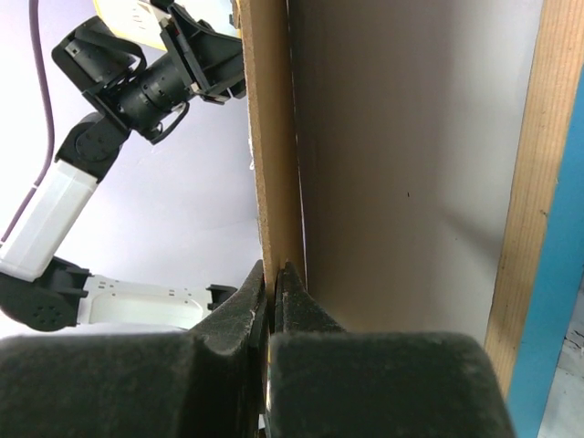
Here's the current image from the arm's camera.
- Find the distance between point (543,343) and the camera. In centimetres, please. Leave out the unit.
= 12.0
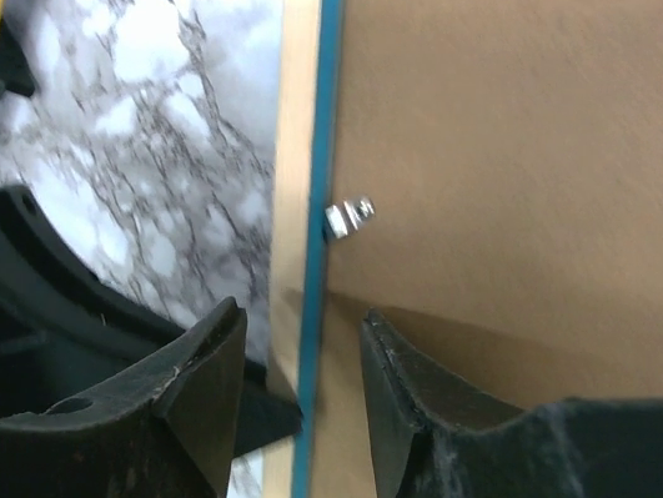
- Find the distance between point (420,429) and the camera. In centimetres, please. Leave out the unit.
= 6.8
